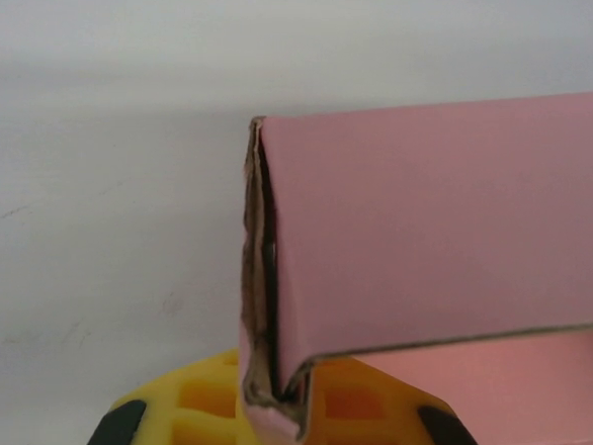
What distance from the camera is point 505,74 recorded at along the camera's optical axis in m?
0.346

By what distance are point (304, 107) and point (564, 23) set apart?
0.311 meters

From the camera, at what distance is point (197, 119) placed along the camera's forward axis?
26.0cm

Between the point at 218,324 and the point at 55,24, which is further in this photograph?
the point at 55,24

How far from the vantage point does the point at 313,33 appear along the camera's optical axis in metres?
0.317

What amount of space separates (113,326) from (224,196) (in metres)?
0.094

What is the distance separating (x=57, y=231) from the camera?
0.691 feet

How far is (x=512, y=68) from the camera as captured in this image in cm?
35.2

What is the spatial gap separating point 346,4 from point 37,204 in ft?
0.948

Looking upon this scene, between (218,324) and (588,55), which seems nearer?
(218,324)

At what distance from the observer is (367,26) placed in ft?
1.098

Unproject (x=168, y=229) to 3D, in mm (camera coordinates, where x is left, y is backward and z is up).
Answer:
(73, -225, -4)

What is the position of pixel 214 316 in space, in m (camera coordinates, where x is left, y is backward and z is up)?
(0.044, -0.210, -0.050)

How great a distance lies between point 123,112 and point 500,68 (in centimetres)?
31.3

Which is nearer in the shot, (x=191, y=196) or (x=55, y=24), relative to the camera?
(x=191, y=196)

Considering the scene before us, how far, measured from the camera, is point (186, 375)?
0.074 metres

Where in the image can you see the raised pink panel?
[440, 226]

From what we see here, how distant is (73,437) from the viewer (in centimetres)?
17.5
